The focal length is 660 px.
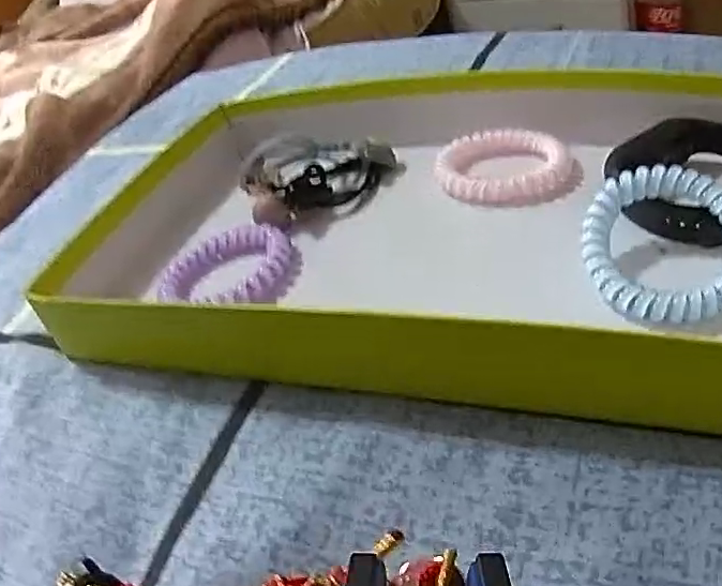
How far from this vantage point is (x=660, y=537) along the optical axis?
12.6 cm

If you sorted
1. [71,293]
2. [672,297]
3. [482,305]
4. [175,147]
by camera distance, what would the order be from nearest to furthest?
[672,297] < [482,305] < [71,293] < [175,147]

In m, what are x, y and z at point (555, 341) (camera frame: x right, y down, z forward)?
(0.042, 0.010, 0.140)

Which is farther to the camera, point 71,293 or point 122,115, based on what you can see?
point 122,115

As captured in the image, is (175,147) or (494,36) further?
(494,36)

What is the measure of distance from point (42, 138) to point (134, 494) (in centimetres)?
65.9

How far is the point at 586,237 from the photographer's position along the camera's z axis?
0.188 m

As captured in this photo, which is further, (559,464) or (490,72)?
(490,72)

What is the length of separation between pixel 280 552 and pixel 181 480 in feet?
0.147

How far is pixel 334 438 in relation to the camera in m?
0.172

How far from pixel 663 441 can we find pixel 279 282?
0.142m

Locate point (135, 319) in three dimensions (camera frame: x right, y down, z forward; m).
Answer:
(-0.071, 0.007, 0.199)

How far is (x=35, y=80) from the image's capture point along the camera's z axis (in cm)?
112.0

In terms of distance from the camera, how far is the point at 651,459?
0.464 feet

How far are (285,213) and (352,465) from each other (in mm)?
125

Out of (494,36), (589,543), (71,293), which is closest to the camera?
(589,543)

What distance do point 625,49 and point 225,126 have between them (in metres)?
0.216

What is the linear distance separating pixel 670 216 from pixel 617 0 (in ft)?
3.968

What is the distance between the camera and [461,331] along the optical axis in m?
0.150

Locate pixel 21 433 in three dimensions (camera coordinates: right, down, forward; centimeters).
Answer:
(-12.6, 4.6, 21.7)

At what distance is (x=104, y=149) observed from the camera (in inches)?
16.77

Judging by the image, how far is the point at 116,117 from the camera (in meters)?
0.735

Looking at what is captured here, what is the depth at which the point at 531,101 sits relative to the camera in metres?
0.259
